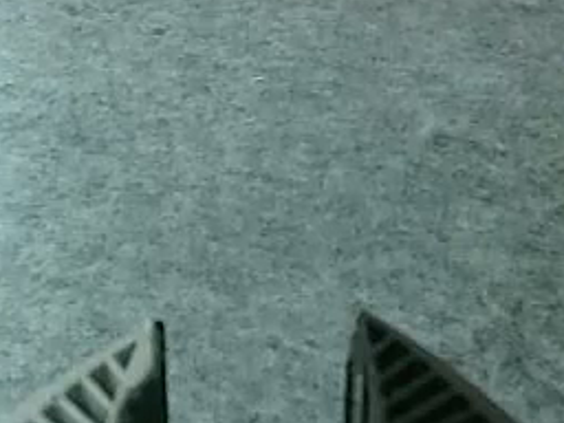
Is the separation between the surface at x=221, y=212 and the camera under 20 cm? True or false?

False.

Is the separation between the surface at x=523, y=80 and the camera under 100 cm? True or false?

True.

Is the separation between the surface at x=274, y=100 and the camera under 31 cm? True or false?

False.

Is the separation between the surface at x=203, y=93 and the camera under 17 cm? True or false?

False.

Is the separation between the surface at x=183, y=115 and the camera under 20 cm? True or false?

False.

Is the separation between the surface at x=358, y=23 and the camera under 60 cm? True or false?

True.

